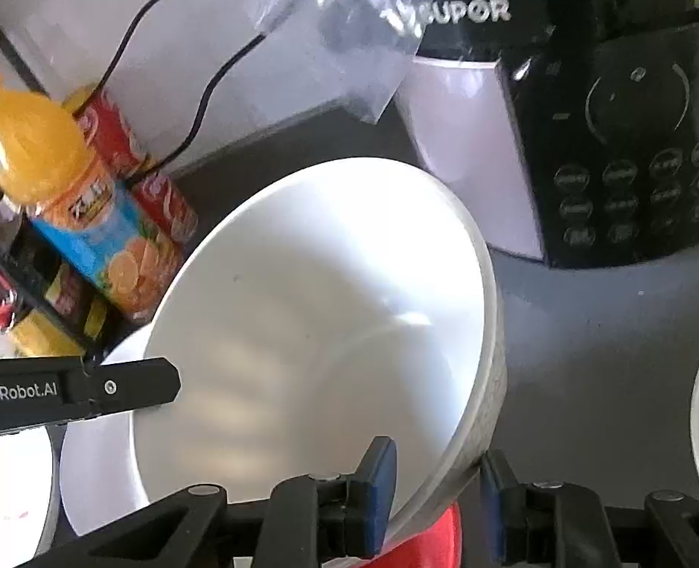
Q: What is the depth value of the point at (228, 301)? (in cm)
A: About 20.9 centimeters.
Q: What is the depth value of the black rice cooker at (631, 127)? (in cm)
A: About 23.4 centimeters.
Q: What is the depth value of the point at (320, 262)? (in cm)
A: About 20.6 centimeters.
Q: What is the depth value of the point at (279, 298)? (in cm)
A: About 21.2 centimeters.
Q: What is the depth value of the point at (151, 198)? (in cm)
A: About 53.5 centimeters.
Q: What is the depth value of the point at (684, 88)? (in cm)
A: About 21.6 centimeters.
